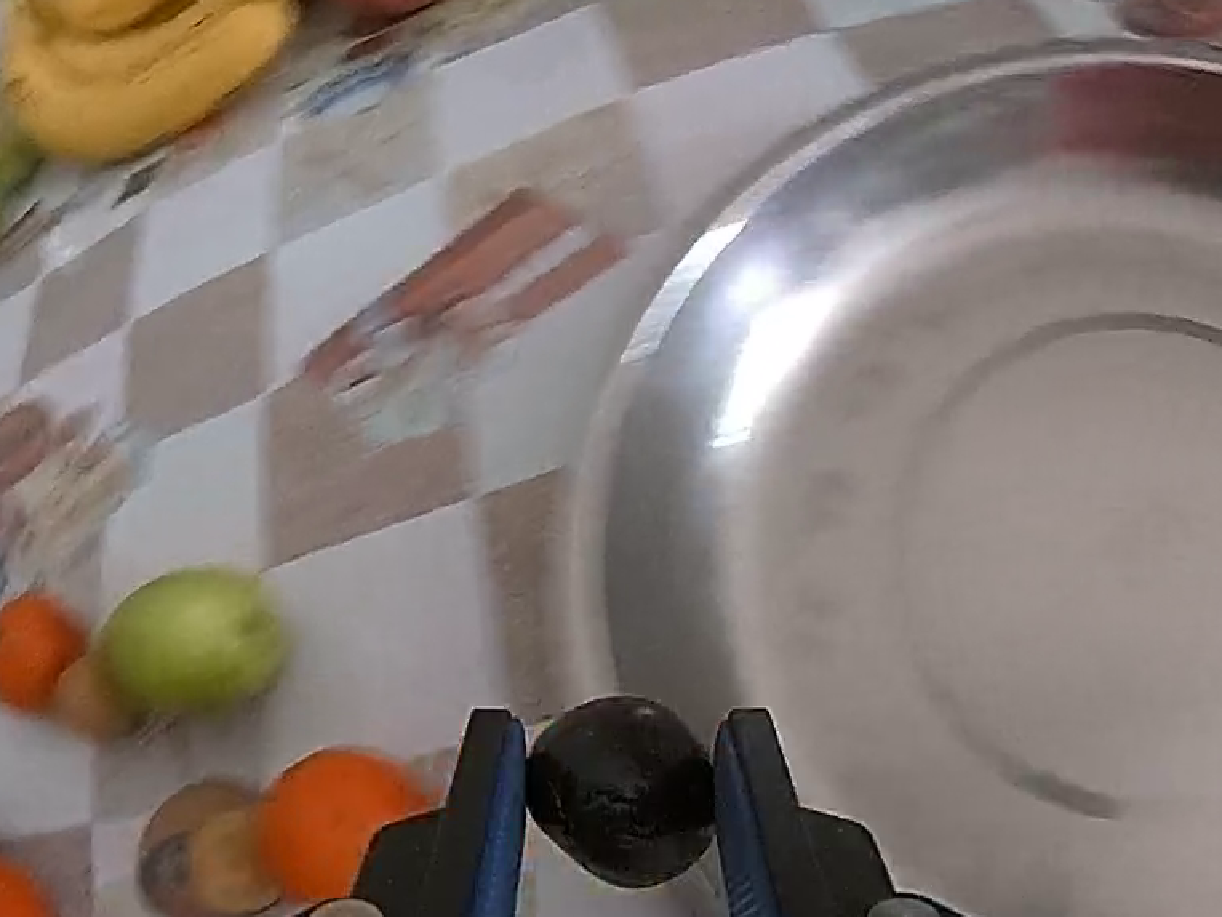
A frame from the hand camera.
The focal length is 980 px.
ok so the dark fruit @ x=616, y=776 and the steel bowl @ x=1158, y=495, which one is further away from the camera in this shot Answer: the steel bowl
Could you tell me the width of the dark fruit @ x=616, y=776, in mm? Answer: approx. 26 mm
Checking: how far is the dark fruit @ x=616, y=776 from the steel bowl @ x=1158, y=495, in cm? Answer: approx. 14 cm
